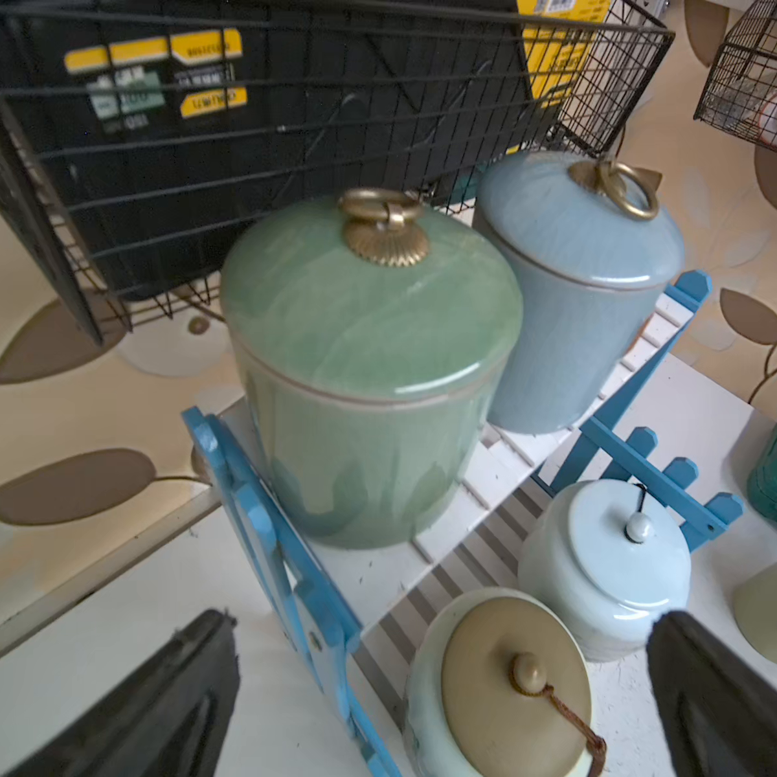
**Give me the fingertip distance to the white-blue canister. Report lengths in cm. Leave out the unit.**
11.6

